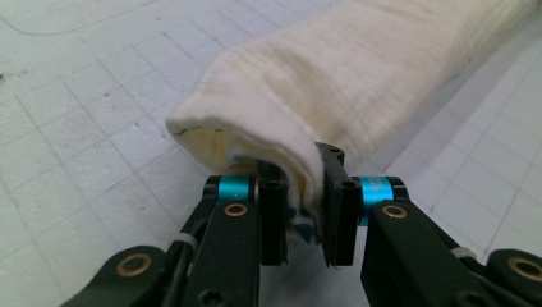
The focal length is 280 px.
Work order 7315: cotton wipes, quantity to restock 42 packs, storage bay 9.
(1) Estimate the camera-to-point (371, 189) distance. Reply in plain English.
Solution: The camera is 7.8 cm from point (371, 189).
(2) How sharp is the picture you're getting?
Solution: Somewhat soft and grainy
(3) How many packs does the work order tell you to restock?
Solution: The work order says to restock 42 packs.
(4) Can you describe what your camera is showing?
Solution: My black gripper with blue bands is pinching the end of a cream-coloured piece of fabric above a pale surface marked with grid lines.
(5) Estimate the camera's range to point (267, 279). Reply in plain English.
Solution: That's 9.8 cm.
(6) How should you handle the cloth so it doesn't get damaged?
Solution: Keep a gentle but steady grip and move it slowly so it doesn't get pulled or snagged.
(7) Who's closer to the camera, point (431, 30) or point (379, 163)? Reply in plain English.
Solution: Point (379, 163), it seems.
